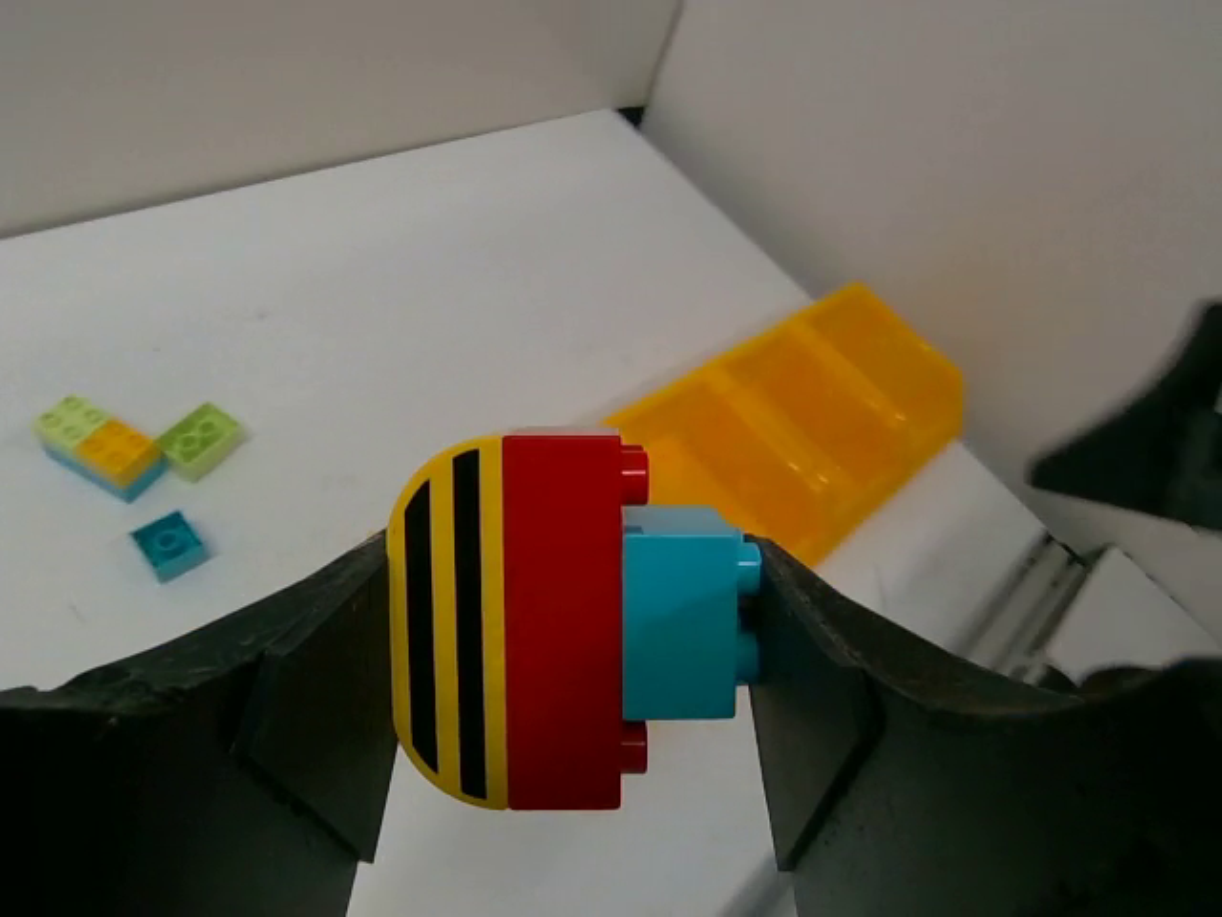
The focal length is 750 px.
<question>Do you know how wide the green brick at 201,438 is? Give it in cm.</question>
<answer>5.2 cm</answer>
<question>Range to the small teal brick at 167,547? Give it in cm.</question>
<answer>46.0 cm</answer>
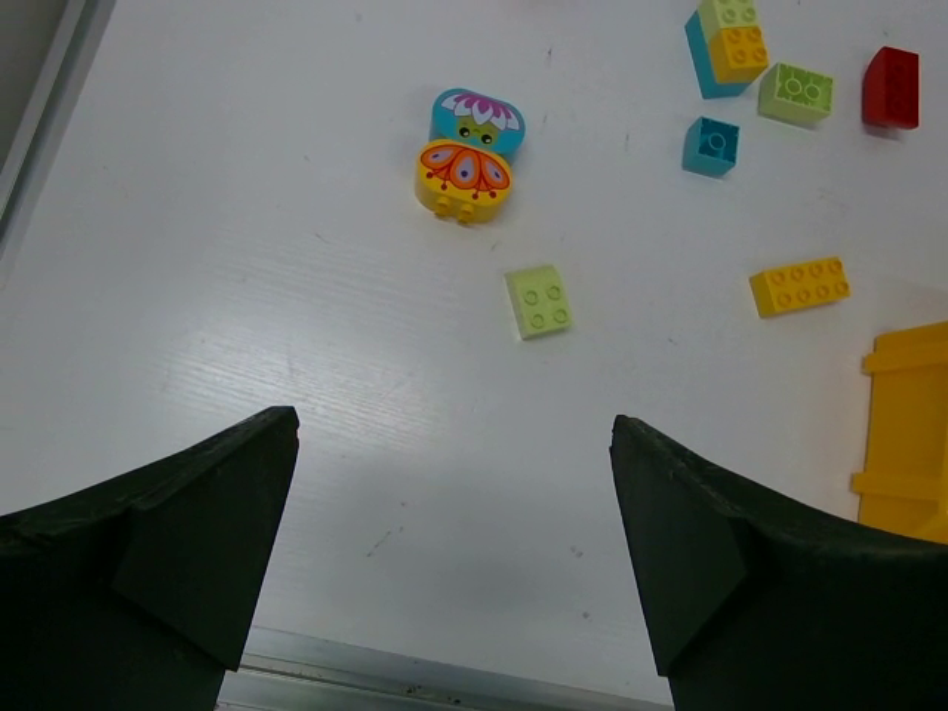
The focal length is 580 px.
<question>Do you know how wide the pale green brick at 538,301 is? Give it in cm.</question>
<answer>3.5 cm</answer>
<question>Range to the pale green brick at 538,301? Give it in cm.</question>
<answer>38.2 cm</answer>
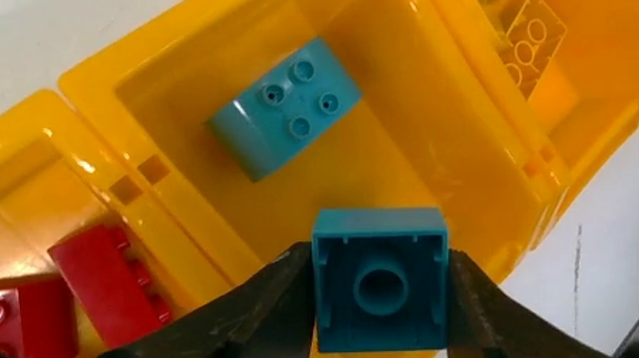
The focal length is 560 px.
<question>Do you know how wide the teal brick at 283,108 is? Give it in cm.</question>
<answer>3.1 cm</answer>
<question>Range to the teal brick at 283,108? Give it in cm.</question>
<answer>21.8 cm</answer>
